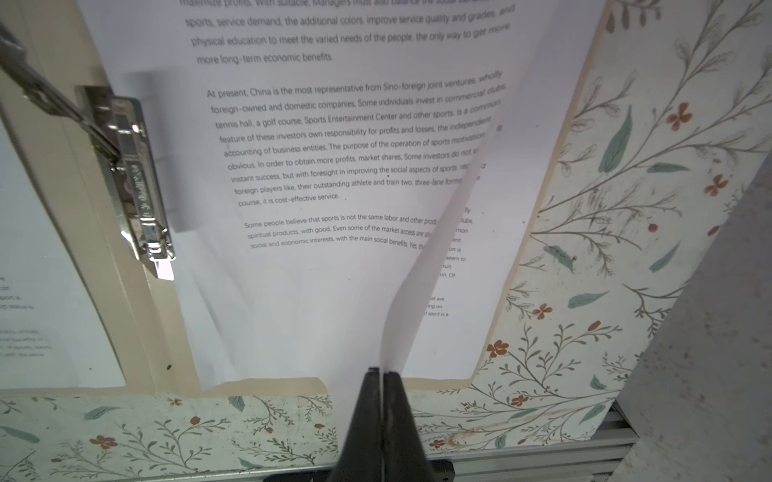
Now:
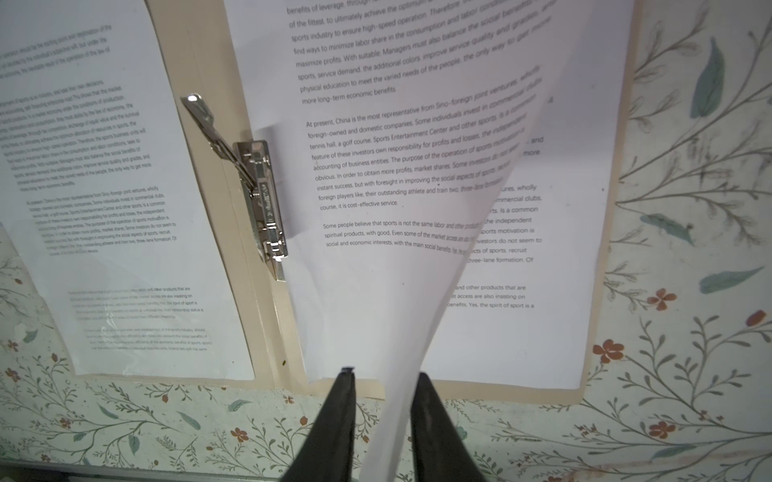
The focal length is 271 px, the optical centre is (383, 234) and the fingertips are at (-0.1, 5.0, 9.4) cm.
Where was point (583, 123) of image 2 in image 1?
[522, 156]
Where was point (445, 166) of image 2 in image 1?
[395, 156]
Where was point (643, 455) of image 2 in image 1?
[503, 418]
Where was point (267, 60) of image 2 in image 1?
out of view
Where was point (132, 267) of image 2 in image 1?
out of view
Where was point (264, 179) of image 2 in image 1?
[135, 156]
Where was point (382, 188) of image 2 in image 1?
[318, 180]
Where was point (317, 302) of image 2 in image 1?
[237, 301]
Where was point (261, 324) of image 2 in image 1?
[135, 325]
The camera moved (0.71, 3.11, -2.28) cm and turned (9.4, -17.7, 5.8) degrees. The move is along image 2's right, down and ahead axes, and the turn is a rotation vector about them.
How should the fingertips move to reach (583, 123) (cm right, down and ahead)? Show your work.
In image 1: (522, 156)
Lens distortion: small
With the camera's turn undone = (522, 156) rotated by (-9.4, 17.7, -5.8) degrees = (633, 169)
Parallax in x = 633 - 583 = 50 px
Pixels from centre = 633 - 383 = 250 px
Depth = (focal length × move right - pixels from centre × move ahead) / parallax = (271 × 0.71 - 250 × (-2.28)) / 50 = (192.41 - (-570)) / 50 = 762.41 / 50 = 15.2 cm
Right of the camera ≈ 11.2 cm
Down from the camera ≈ -5.9 cm
Offset = (right, down, depth) - fingertips = (11.2, -5.9, 15.2) - (-0.1, 5.0, 9.4) = (11.3, -10.9, 5.8) cm
Between the fingers? no
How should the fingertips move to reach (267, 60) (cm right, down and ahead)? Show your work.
In image 1: out of view, so can't triangulate
Depth by eye ≈ 16.9 cm
Right of the camera ≈ -7.2 cm
Down from the camera ≈ -10.2 cm
Offset = (right, down, depth) - fingertips = (-7.2, -10.2, 16.9) - (-0.1, 5.0, 9.4) = (-7.1, -15.2, 7.5) cm
Between the fingers? no
